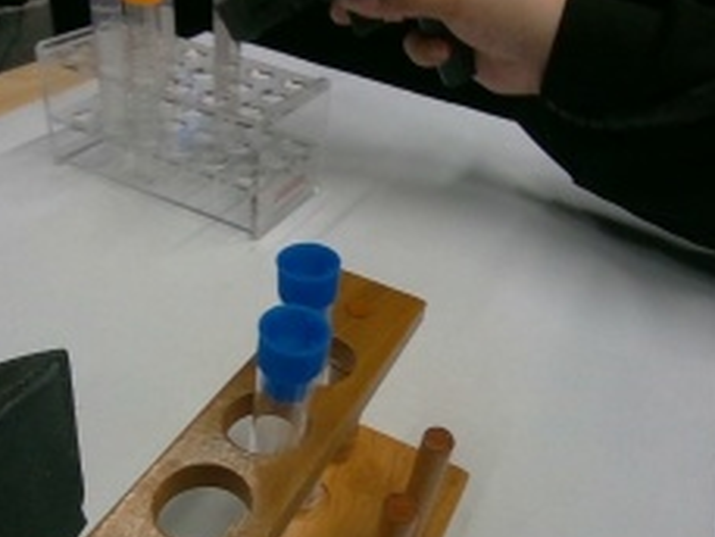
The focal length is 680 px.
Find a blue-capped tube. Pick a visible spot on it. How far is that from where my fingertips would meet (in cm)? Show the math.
Where the fingertips would meet: pixel (398, 398), depth ≈ 11.4 cm
Blue-capped tube: pixel (291, 326), depth ≈ 15.7 cm
Forward = object depth - fingertip depth = 15.7 - 11.4 = 4.3 cm
Right of the fingertips ≈ -2.1 cm
Down from the fingertips ≈ -1.4 cm
Distance = sqrt(forward^2 + right^2 + down^2) = sqrt(4.3^2 + (-2.1)^2 + (-1.4)^2) = 5.0 cm
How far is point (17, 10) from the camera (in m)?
2.436
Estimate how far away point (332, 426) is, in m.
0.180
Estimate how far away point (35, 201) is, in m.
0.402
